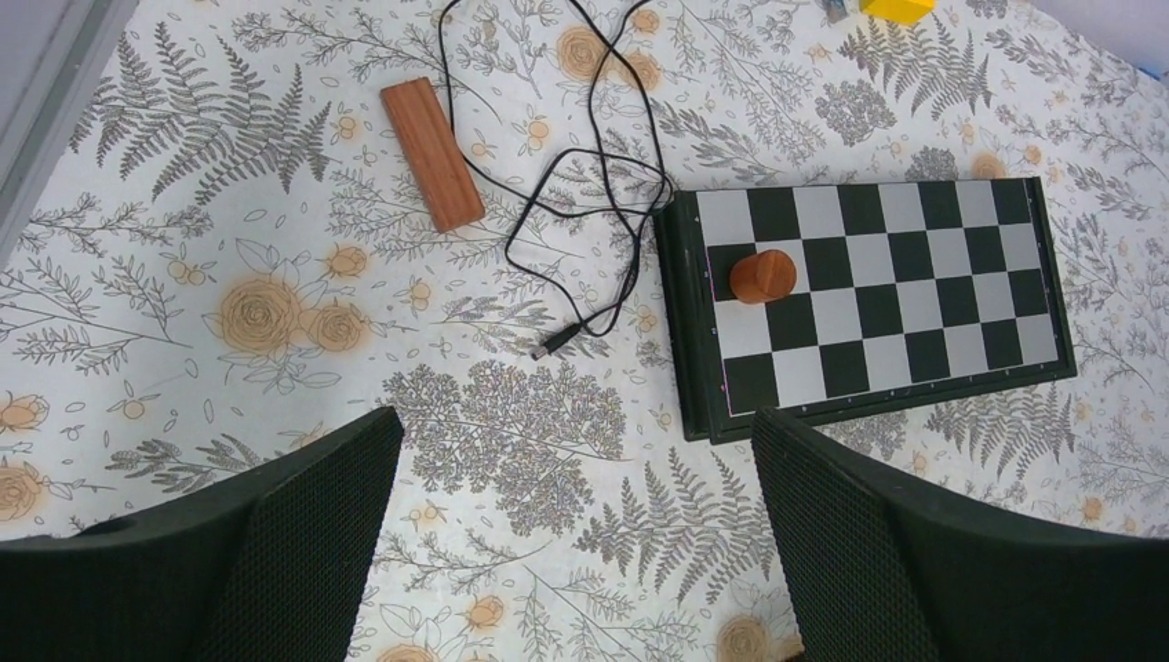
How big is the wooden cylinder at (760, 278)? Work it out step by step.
Physical size ≈ 3.9 cm
Edges: (731, 288), (795, 267)
Size in the image = √((795 - 731)² + (288 - 267)²) = 67 px
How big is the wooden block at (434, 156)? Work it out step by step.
Physical size ≈ 9.1 cm
Edges: (403, 83), (463, 225)
Size in the image = √((463 - 403)² + (225 - 83)²) = 154 px
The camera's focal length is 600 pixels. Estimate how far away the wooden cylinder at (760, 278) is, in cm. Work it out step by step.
Distance = focal length · physical size / size in the image = 600 · 3.9 / 67 = 34.9 cm
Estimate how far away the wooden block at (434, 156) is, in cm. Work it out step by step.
Distance = focal length · physical size / size in the image = 600 · 9.1 / 154 = 35.5 cm
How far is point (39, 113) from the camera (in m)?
0.310
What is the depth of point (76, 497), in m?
0.297
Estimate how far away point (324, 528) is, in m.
0.105
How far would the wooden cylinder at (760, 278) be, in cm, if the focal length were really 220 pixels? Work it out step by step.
Distance = focal length · physical size / size in the image = 220 · 3.9 / 67 = 12.8 cm
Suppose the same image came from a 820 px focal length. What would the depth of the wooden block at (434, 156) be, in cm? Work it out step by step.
Distance = focal length · physical size / size in the image = 820 · 9.1 / 154 = 48.5 cm
